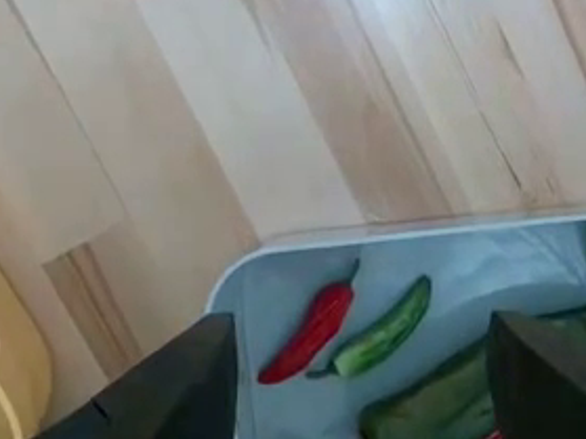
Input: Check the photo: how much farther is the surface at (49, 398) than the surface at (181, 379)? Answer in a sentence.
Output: The camera's distance to the surface at (49, 398) is greater than its distance to the surface at (181, 379) by 0.22 m.
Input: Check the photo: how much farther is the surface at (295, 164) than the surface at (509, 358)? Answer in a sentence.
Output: The camera's distance to the surface at (295, 164) is greater than its distance to the surface at (509, 358) by 0.19 m.
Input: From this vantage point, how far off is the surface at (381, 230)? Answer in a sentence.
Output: The photo places the surface at (381, 230) at a depth of 0.29 m.
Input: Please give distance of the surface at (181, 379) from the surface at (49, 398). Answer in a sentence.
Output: distance from the surface at (181, 379) to the surface at (49, 398) is roughly 0.24 m
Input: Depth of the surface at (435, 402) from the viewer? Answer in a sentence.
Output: The depth of the surface at (435, 402) is 0.27 m.
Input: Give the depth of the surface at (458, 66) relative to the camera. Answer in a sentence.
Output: By my estimate, the surface at (458, 66) is 0.29 m from the camera.
